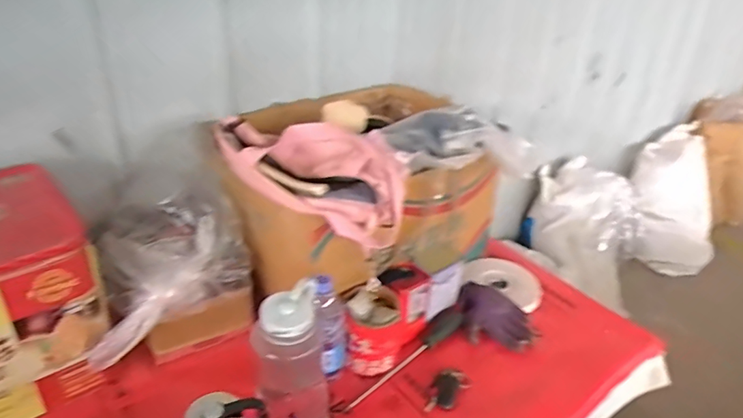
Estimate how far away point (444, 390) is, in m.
0.843
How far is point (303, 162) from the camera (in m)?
0.765
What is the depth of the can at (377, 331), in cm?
88.0
